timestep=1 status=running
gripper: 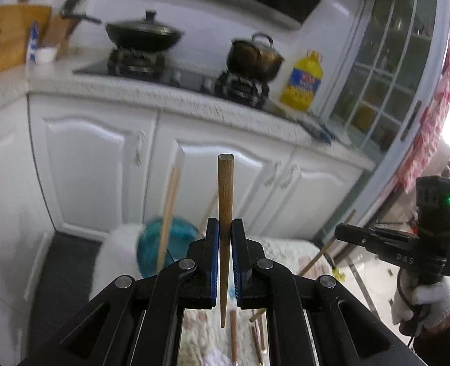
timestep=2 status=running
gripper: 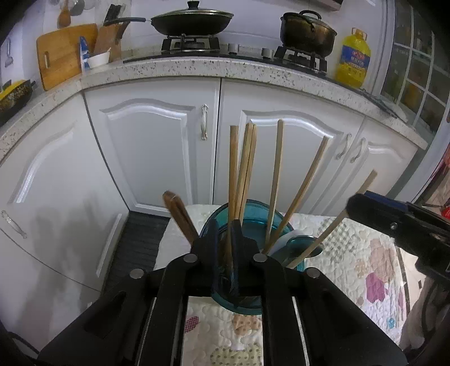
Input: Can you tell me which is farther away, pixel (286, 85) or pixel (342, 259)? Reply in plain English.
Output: I think pixel (286, 85).
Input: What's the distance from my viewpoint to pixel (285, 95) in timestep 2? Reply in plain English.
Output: About 37.4 cm.
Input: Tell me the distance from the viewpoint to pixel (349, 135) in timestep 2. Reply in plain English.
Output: Its depth is about 41.8 cm.
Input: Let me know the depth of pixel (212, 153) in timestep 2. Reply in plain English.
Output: Its depth is about 53.0 cm.
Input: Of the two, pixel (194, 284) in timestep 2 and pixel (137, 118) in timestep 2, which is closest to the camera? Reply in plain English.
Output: Pixel (194, 284) in timestep 2 is closer to the camera.
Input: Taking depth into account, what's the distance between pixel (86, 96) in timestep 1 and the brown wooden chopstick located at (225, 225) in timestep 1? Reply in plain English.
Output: About 51.8 cm apart.
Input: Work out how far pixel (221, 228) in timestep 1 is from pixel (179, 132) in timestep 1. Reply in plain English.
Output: I get 47.9 cm.
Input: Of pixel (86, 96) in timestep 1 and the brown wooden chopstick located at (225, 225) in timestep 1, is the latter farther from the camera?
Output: No.
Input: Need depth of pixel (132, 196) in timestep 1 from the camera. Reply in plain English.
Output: I'd say 65.6 cm.
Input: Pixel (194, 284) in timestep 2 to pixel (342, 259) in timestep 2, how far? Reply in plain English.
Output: About 35.9 cm.
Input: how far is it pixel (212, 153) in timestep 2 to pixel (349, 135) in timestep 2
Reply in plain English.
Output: It comes to 44.6 cm.
